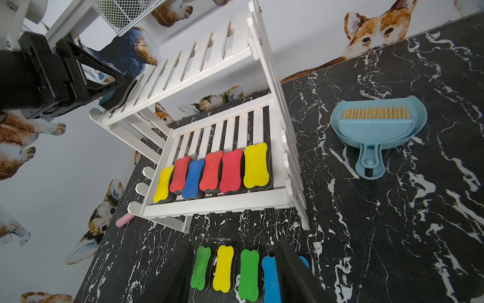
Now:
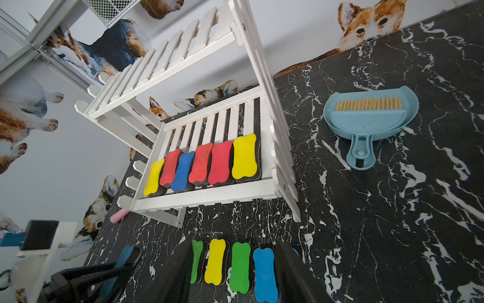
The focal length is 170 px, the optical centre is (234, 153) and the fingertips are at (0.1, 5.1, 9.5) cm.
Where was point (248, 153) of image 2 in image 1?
[260, 162]
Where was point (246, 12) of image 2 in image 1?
[261, 26]
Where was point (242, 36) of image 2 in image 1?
[258, 51]
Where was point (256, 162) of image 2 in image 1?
[268, 172]
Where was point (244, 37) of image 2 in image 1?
[260, 52]
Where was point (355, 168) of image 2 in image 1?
[364, 177]
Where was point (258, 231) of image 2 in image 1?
[266, 238]
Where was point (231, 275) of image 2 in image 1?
[239, 283]
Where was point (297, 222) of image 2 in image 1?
[306, 230]
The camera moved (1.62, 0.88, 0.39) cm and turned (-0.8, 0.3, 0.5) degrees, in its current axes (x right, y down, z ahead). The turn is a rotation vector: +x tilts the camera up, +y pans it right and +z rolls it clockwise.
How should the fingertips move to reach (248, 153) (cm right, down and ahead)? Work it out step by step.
Match in image 1: (260, 162)
Lens distortion: small
With the camera's turn undone = (260, 162) rotated by (0.8, -0.3, -0.5) degrees = (259, 159)
Parallax in x = 259 − 248 = 11 px
Pixels from centre = 259 − 234 = 25 px
Depth = (focal length × move right − pixels from centre × move ahead) / parallax = (170 × 1.62 − 25 × 0.39) / 11 = (275.4 − 9.75) / 11 = 265.65 / 11 = 24.1 cm
Right of the camera = (x − centre x) × depth / focal length = (248 − 234) × 24.1 / 170 = 2.0 cm
Down from the camera = (y − centre y) × depth / focal length = (153 − 153) × 24.1 / 170 = 0.0 cm
Offset = (right, down, depth) − fingertips = (2.0, 0.0, 24.1) − (0.1, 5.1, 9.5) = (1.9, -5.1, 14.6) cm
Is that point where the fingertips would close? no
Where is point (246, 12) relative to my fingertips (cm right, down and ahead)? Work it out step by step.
Match in image 1: (261, 26)
Lens distortion: small
With the camera's turn undone = (261, 26) rotated by (0.8, -0.3, -0.5) degrees = (259, 22)
Parallax in x = 259 − 246 = 13 px
Pixels from centre = 259 − 234 = 25 px
Depth = (focal length × move right − pixels from centre × move ahead) / parallax = (170 × 1.62 − 25 × 0.39) / 13 = (275.4 − 9.75) / 13 = 265.65 / 13 = 20.4 cm
Right of the camera ≈ 1.5 cm
Down from the camera ≈ -15.9 cm
Offset = (right, down, depth) − fingertips = (1.5, -15.9, 20.4) − (0.1, 5.1, 9.5) = (1.4, -21.0, 10.9) cm
Is that point where the fingertips would close? no
